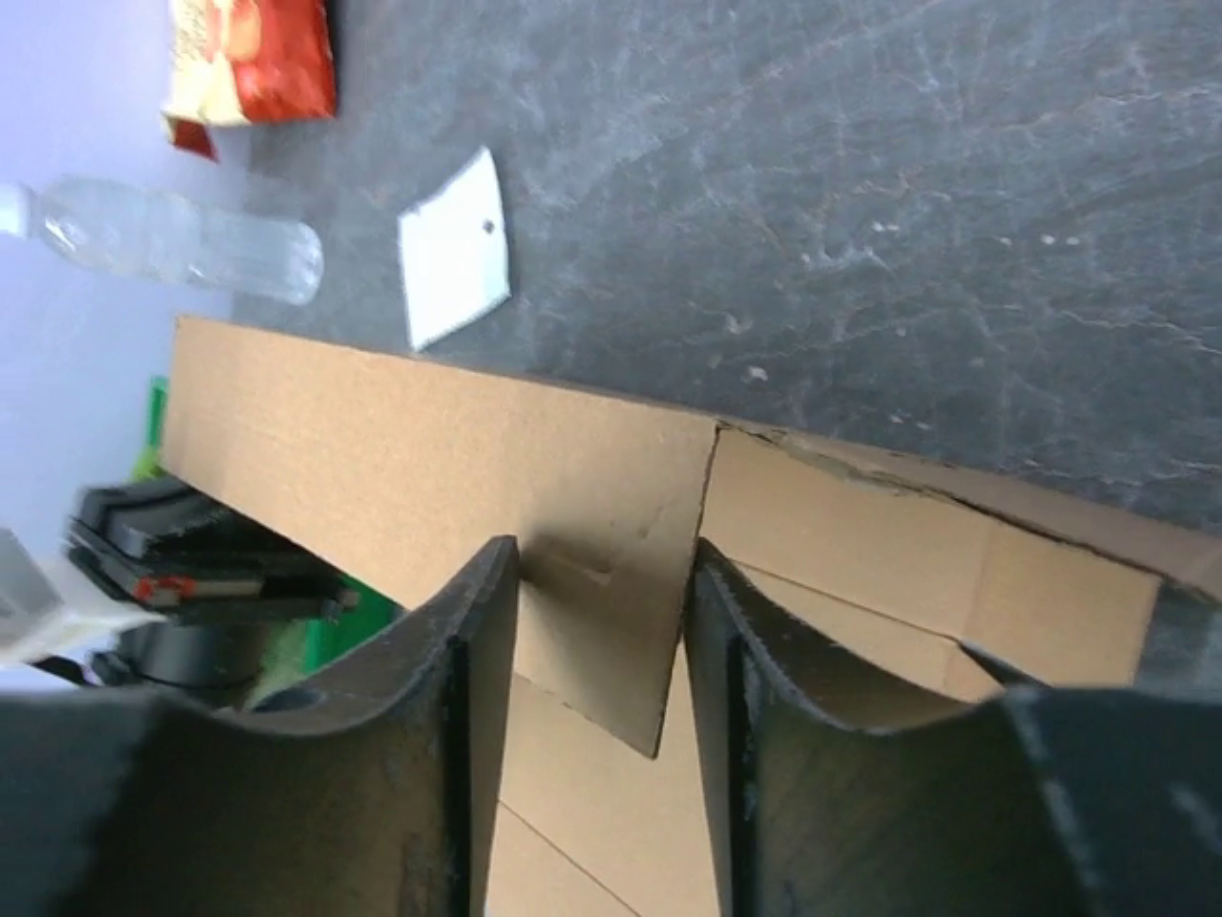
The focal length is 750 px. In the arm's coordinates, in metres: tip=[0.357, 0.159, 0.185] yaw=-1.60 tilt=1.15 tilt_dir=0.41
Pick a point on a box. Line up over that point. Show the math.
Box: pixel (913, 558)
Spot straight below the gripper: (596, 551)
Error right in the image ≈ 0.000 m
Error up in the image ≈ -0.007 m
Image right, in the arm's axes = (cos(yaw), sin(yaw)) = (cos(-1.60), sin(-1.60)) = (-0.029, -1.000)
Image up, in the arm's axes = (-sin(yaw), cos(yaw)) = (1.000, -0.029)
Move = error right × image right + error up × image up = 0.000 × (-0.029, -1.000) + (-0.007) × (1.000, -0.029) = (-0.007, 0.000) m
Target = tip + move = (0.357, 0.159) + (-0.007, 0.000) = (0.350, 0.159) m
Distance to move = √((-0.007)² + 0.000²) = 0.007 m
Already lined up (within 0.02 m)? 0.007 < 0.02, so yes
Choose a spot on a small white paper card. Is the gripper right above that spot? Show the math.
Small white paper card: pixel (451, 237)
Spot straight below the gripper: (596, 551)
Error right in the image ≈ -0.277 m
Error up in the image ≈ 0.189 m
Image right, in the arm's axes = (cos(yaw), sin(yaw)) = (cos(-1.60), sin(-1.60)) = (-0.029, -1.000)
Image up, in the arm's axes = (-sin(yaw), cos(yaw)) = (1.000, -0.029)
Move = error right × image right + error up × image up = -0.277 × (-0.029, -1.000) + 0.189 × (1.000, -0.029) = (0.197, 0.272) m
Target = tip + move = (0.357, 0.159) + (0.197, 0.272) = (0.554, 0.431) m
Distance to move = √(0.197² + 0.272²) = 0.336 m
Lined up (within 0.02 m)? 0.336 ≥ 0.02, so no
